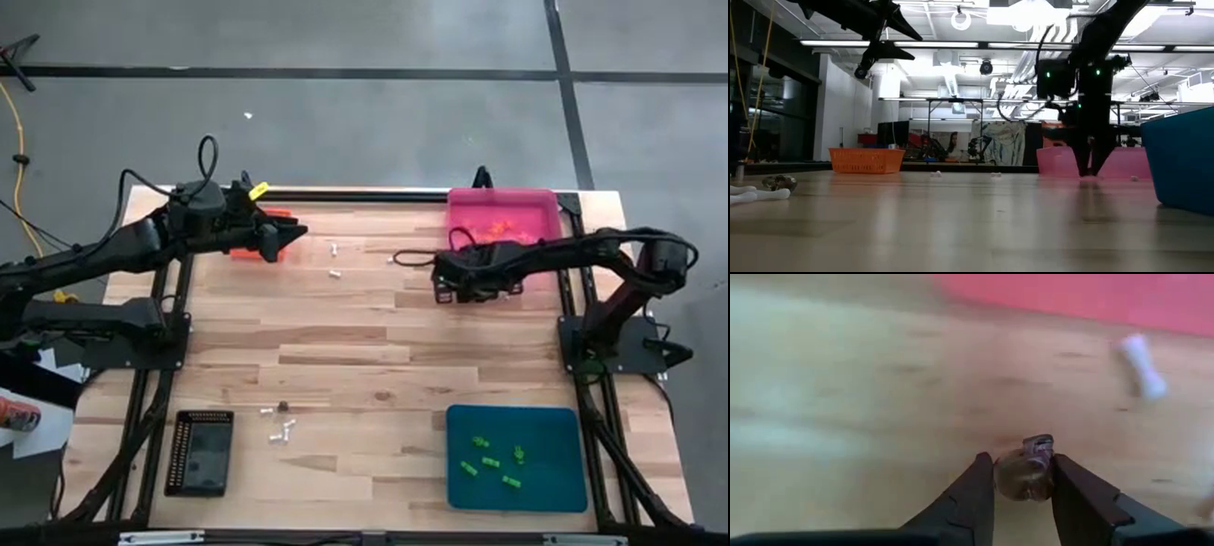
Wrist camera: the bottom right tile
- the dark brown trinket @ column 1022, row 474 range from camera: 3.8 inches
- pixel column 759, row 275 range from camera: 4.5 inches
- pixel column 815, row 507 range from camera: 4.7 inches
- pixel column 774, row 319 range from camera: 4.6 inches
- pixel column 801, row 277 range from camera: 4.5 inches
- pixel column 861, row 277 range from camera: 4.5 inches
